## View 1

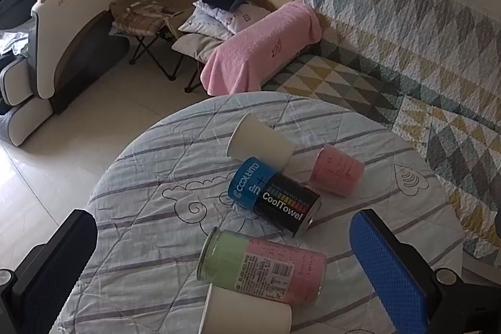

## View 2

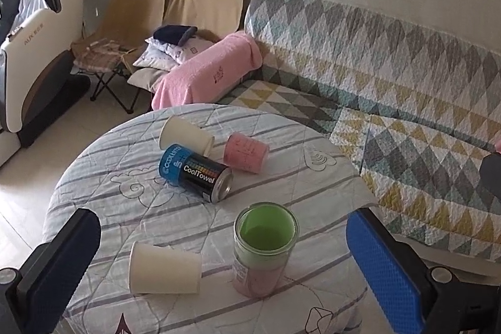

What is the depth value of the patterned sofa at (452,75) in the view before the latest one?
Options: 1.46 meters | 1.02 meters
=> 1.02 meters
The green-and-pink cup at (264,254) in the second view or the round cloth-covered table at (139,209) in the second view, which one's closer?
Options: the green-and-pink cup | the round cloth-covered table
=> the green-and-pink cup
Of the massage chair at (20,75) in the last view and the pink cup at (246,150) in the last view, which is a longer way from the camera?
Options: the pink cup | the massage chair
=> the massage chair
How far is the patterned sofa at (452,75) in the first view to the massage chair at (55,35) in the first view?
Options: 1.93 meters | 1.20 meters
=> 1.93 meters
